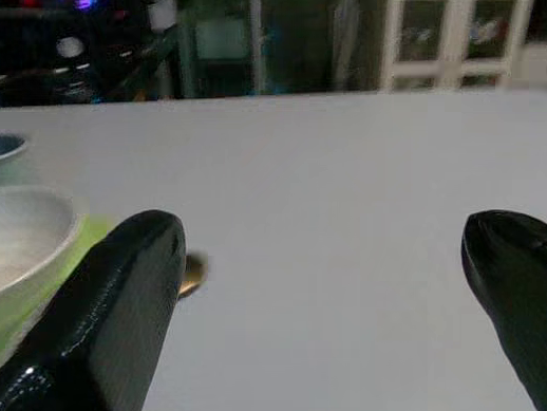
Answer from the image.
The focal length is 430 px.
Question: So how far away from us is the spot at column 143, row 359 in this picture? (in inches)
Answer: 3.1

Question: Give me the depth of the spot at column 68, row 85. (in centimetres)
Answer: 103.1

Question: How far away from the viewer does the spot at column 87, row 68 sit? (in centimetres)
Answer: 103.7

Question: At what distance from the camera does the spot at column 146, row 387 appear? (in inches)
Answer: 3.3

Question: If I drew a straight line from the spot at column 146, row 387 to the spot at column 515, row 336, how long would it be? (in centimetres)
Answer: 7.3

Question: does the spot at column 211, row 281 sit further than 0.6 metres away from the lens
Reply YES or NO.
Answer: NO

